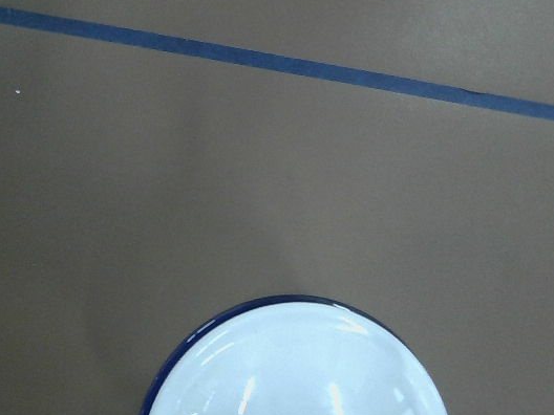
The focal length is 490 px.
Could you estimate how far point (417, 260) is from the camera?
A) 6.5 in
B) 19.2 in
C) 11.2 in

C

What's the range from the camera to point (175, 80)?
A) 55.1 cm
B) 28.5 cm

B

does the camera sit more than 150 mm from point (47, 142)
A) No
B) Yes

B

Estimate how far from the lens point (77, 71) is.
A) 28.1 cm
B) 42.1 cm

A

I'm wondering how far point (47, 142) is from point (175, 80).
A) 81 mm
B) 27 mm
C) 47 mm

A

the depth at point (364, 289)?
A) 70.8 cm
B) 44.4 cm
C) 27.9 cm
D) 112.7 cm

C

